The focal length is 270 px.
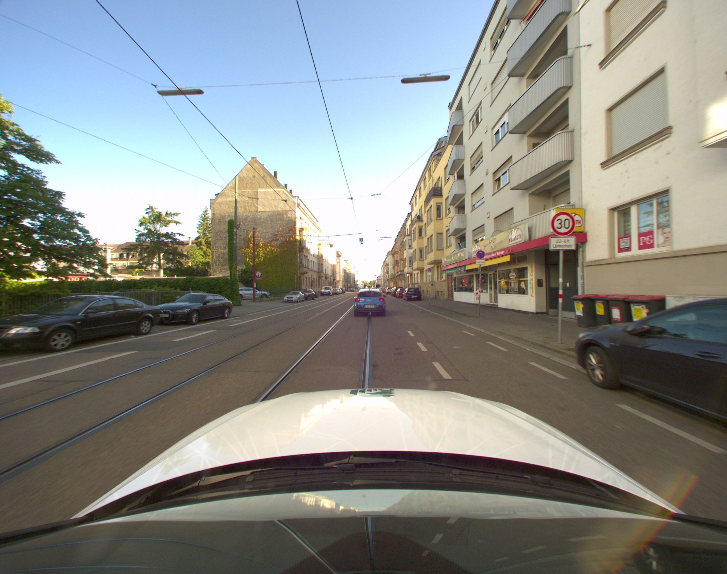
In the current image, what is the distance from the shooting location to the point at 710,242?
6065 mm

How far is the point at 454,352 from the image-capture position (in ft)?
20.9

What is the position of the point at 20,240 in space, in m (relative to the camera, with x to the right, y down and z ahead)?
(-12.73, -1.63, 9.93)

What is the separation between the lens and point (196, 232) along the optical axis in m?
75.6

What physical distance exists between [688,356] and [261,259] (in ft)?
158

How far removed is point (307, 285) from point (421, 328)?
44484 millimetres

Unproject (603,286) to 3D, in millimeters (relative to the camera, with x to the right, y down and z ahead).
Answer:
(7654, 39, 8873)

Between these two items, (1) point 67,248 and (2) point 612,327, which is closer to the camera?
(2) point 612,327

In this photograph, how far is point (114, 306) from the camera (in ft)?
33.8

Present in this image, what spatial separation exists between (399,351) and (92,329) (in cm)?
917

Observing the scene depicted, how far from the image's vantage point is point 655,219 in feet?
24.5

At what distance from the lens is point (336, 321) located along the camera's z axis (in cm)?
1315

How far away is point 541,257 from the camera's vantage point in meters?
12.5

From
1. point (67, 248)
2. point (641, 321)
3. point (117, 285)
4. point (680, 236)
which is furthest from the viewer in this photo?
point (117, 285)

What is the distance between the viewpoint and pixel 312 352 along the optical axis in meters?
6.90

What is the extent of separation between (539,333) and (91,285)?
33282mm

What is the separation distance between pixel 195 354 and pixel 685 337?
8.80 metres

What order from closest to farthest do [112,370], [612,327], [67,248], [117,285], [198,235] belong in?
[612,327] < [112,370] < [67,248] < [117,285] < [198,235]

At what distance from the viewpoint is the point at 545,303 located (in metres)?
12.6

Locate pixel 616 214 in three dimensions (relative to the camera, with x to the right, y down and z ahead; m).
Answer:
(7.88, -2.21, 8.63)

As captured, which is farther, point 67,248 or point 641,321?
point 67,248

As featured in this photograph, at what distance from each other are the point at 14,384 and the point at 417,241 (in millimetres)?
37579
